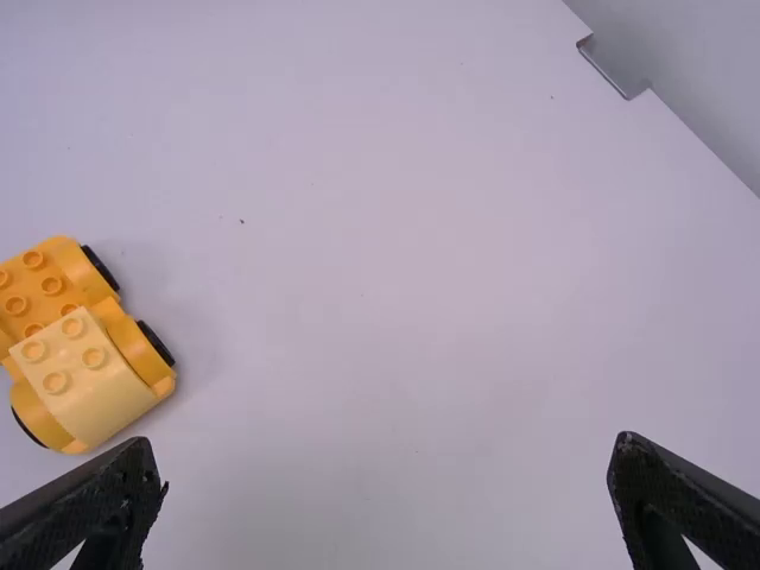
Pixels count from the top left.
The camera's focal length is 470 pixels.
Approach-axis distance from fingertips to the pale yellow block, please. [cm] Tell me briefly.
Close to 8.4 centimetres.
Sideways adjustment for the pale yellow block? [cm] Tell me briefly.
12.5 centimetres to the left, more or less.
